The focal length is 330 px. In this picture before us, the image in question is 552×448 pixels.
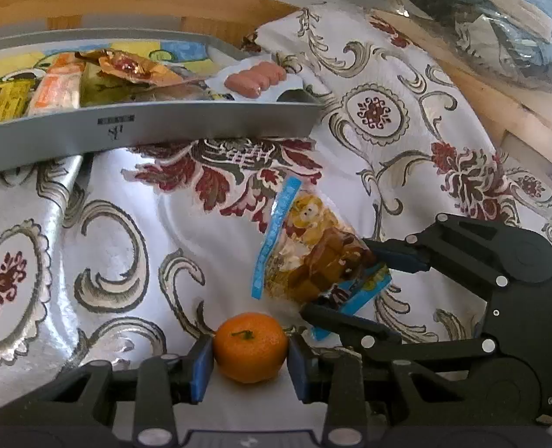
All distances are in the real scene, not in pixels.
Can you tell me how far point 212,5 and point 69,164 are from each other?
1.141ft

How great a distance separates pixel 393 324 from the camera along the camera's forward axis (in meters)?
0.204

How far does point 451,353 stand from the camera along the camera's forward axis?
126 mm

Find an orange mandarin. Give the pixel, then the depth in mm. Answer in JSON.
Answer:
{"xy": [249, 348], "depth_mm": 135}

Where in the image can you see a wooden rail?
(81, 1)

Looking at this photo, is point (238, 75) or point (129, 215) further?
point (238, 75)

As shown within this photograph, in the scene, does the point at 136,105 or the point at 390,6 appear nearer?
the point at 136,105

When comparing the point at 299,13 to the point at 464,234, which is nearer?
the point at 464,234

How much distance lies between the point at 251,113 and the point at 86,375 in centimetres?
21.2

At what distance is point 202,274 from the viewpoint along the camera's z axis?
0.175m

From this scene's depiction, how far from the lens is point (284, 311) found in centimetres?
18.7

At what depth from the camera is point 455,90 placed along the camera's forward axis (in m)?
0.298

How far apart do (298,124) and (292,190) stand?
119 millimetres

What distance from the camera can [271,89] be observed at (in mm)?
281

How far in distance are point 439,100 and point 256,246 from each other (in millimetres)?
264

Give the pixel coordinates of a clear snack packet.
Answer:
(313, 258)

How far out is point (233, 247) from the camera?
193 mm

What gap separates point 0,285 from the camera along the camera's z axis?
10.8 cm

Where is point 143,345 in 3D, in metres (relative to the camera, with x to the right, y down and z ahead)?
(-0.061, 0.055, 0.133)

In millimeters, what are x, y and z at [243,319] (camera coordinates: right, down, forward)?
(-15, 45, 147)

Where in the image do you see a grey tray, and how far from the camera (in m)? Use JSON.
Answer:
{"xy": [108, 128], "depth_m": 0.179}
